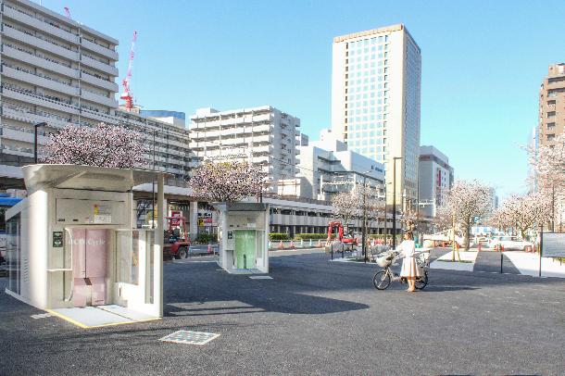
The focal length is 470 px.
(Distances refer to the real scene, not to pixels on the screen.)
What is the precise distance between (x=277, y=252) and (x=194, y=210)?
28132 mm

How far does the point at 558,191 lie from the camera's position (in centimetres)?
2833

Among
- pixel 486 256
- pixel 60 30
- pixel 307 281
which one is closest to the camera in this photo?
pixel 307 281

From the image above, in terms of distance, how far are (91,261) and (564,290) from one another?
15534 mm

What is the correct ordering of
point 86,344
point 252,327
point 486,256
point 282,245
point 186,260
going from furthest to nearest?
point 282,245
point 486,256
point 186,260
point 252,327
point 86,344

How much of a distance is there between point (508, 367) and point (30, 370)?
6.84 meters

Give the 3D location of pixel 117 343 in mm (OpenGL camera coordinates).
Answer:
(-2800, -2627, -7934)

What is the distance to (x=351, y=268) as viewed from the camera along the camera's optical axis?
80.7ft

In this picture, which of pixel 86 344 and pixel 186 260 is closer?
pixel 86 344

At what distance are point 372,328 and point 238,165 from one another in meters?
47.0

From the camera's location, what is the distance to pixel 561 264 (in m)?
28.0

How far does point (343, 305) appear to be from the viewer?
486 inches

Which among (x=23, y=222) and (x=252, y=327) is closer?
(x=252, y=327)

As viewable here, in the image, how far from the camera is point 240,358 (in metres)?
7.12

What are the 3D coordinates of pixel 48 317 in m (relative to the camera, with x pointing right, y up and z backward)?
(-4.93, -2.72, -9.88)

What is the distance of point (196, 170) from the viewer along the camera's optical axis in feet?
188

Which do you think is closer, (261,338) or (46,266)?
(261,338)

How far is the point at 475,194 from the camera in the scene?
169 ft

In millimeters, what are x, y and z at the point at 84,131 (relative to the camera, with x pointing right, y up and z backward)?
(-15763, 4467, -37344)

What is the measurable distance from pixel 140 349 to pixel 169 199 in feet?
182

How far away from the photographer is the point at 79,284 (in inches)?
439

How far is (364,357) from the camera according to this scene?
288 inches

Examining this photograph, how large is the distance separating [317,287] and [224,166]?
40.0m
